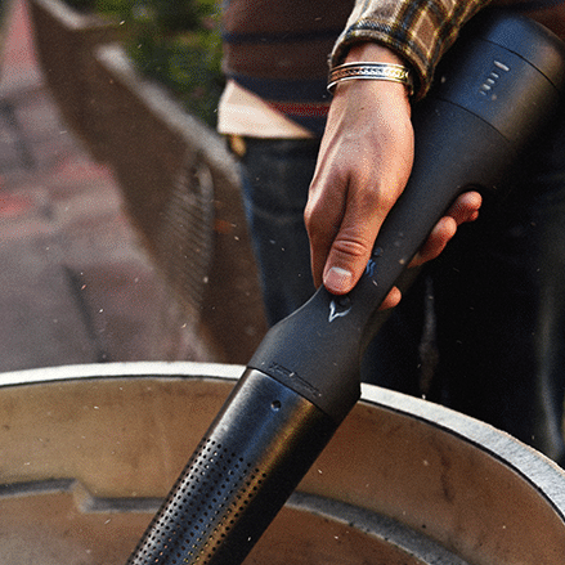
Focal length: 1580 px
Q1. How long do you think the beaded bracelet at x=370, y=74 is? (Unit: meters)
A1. approx. 0.058 meters

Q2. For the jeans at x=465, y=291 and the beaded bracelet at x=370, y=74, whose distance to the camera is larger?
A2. the jeans

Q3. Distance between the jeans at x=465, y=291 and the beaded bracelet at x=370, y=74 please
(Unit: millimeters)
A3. approx. 376 millimeters

